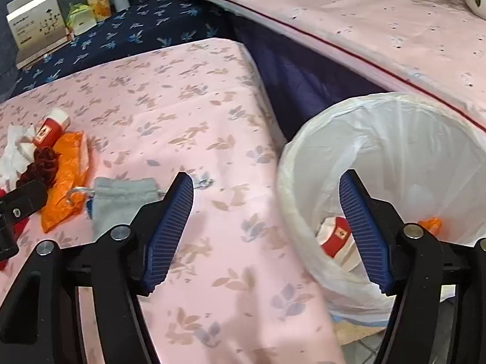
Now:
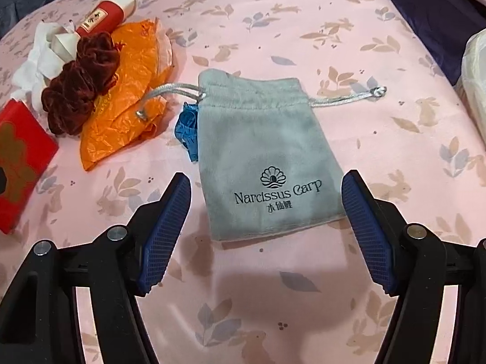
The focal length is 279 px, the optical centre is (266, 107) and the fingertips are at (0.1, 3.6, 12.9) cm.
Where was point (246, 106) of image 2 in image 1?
[118, 198]
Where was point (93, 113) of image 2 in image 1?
[46, 198]
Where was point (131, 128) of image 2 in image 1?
[65, 209]
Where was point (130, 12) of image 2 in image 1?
[66, 125]
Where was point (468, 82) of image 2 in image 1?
[280, 166]
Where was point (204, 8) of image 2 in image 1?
[116, 119]
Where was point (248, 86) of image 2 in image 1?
[121, 185]
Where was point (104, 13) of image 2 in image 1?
[49, 128]
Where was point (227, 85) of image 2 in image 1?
[108, 186]
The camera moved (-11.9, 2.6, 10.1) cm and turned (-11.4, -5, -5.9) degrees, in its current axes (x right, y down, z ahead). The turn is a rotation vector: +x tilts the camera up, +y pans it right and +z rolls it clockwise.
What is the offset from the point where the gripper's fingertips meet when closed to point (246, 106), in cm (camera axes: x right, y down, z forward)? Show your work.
Match in image 1: (118, 198)
Lens distortion: too large to triangulate
Depth by eye ≈ 16.3 cm
Right of the camera = (x − centre x) × depth ÷ focal length = (246 − 266) × 16.3 ÷ 279 = -1.2 cm
Down from the camera = (y − centre y) × depth ÷ focal length = (106 − 107) × 16.3 ÷ 279 = -0.1 cm
From the fingertips = (right, down, depth) − fingertips = (-1.2, -0.1, 16.3) − (0.1, 3.6, 12.9) = (-1.3, -3.7, 3.4) cm
Would closing now pinch that exact spot? no
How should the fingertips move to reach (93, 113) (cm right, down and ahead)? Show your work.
Match in image 1: (46, 198)
Lens distortion: too large to triangulate
Depth by eye ≈ 17.8 cm
Right of the camera ≈ -12.9 cm
Down from the camera ≈ 0.4 cm
From the fingertips = (right, down, depth) − fingertips = (-12.9, 0.4, 17.8) − (0.1, 3.6, 12.9) = (-13.0, -3.2, 4.9) cm
Would closing now pinch that exact spot? no
